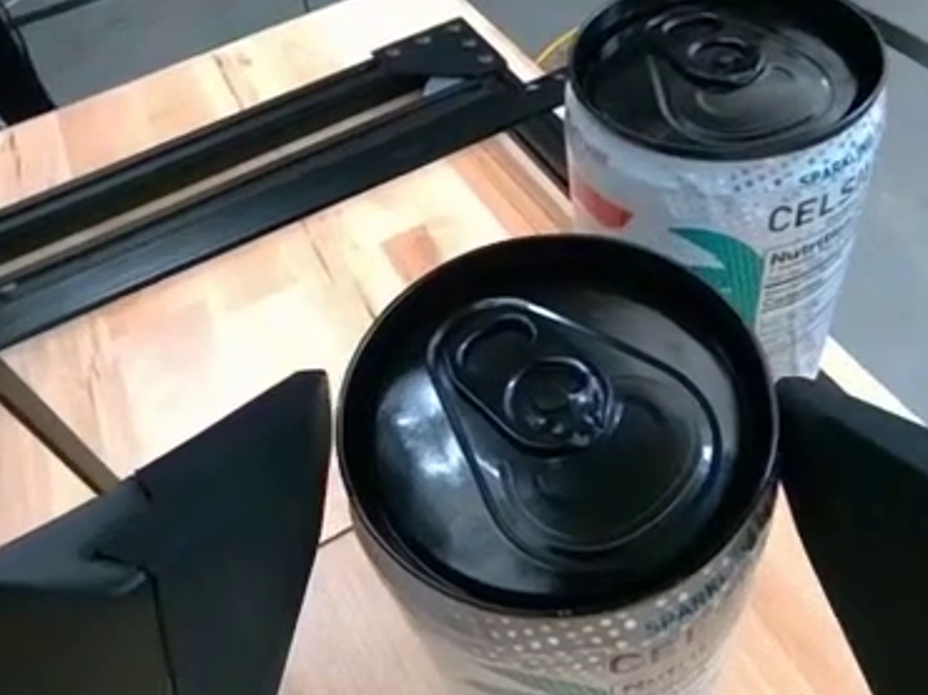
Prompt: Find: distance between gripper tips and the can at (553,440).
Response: About 1.3 cm from the can at (553,440).

